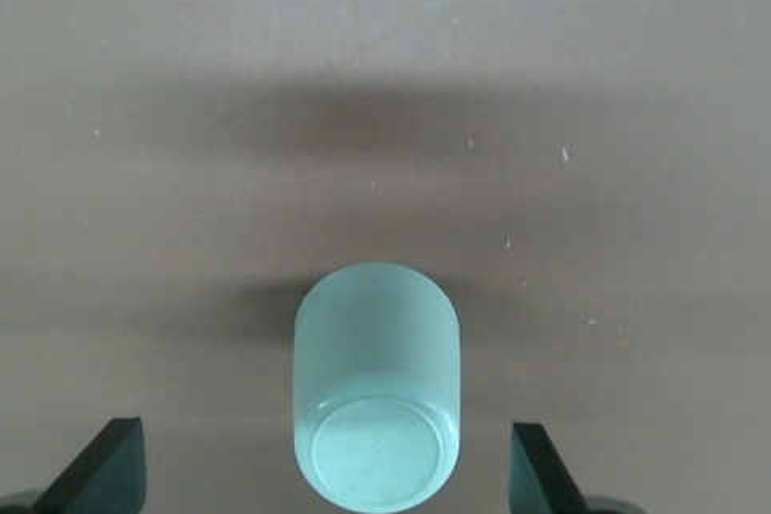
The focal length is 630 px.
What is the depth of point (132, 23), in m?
0.246
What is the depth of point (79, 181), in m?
0.265
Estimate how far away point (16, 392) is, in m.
0.294
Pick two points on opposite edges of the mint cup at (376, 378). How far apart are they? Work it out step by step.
Physical span ≈ 10.1 cm
Endpoints: (376, 263), (376, 513)
Span in the image = 513 - 263 = 250 px
